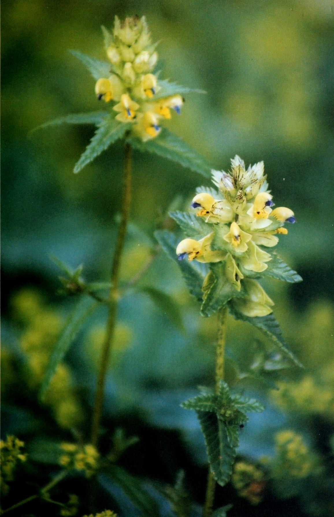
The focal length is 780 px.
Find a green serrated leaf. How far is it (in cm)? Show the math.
Location: (67, 337)
Edge pixels: (39, 397), (89, 296)
Span in pixels = sqrt((89 - 39)^2 + (397 - 296)^2) = 113 px
Physical span: about 5.2 cm
Depth = focal length * physical span / span in pixels = 780 * 5.2 / 113 = 35.9 cm
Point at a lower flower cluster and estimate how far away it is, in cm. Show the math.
Location: (238, 233)
Edge pixels: (232, 160), (246, 315)
Span in pixels = sqrt((246 - 232)^2 + (315 - 160)^2) = 156 px
Physical span: about 6.1 cm
Depth = focal length * physical span / span in pixels = 780 * 6.1 / 156 = 30.5 cm
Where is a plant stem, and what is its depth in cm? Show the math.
Location: (112, 296)
Edge pixels: (95, 445), (130, 147)
Span in pixels = sqrt((130 - 95)^2 + (445 - 147)^2) = 300 px
Physical span: about 14.4 cm
Depth = focal length * physical span / span in pixels = 780 * 14.4 / 300 = 37.4 cm
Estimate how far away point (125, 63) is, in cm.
33.9
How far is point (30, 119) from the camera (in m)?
0.447
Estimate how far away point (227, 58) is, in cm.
43.9
